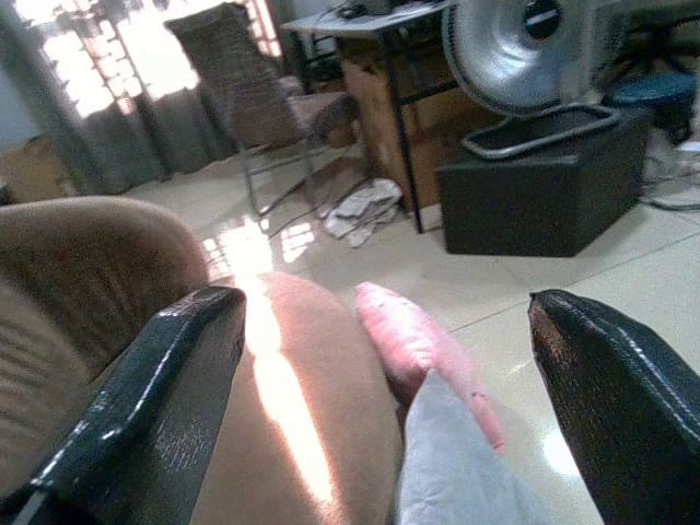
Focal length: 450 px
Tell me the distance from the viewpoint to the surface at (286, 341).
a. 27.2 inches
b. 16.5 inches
a

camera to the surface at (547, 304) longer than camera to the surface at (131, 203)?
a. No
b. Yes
a

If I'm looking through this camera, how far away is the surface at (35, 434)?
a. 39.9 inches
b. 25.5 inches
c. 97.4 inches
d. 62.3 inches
b

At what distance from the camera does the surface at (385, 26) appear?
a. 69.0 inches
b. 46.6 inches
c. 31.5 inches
b

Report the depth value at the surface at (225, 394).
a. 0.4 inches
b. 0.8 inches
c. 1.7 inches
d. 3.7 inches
d

